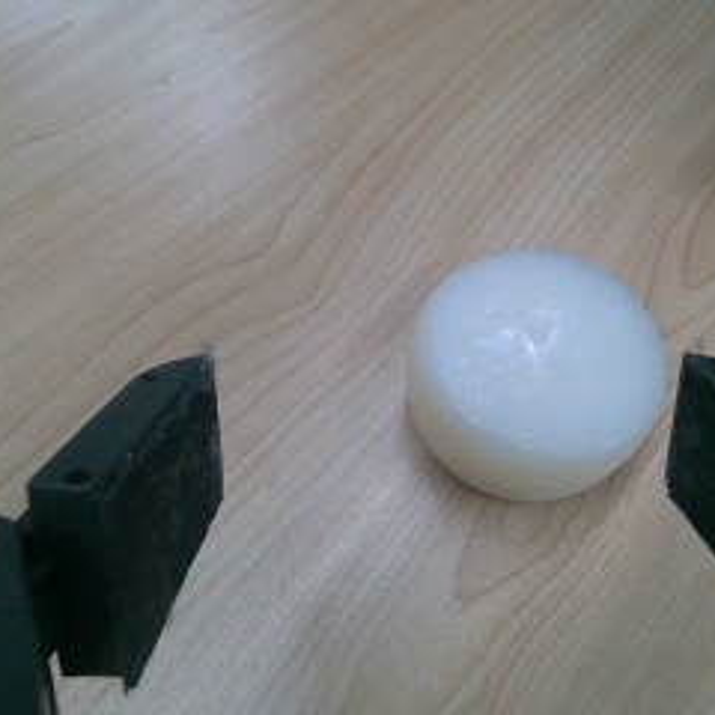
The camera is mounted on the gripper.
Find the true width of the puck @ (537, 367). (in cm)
Looks like 6.3 centimeters.
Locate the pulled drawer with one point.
I can't spot any pulled drawer.
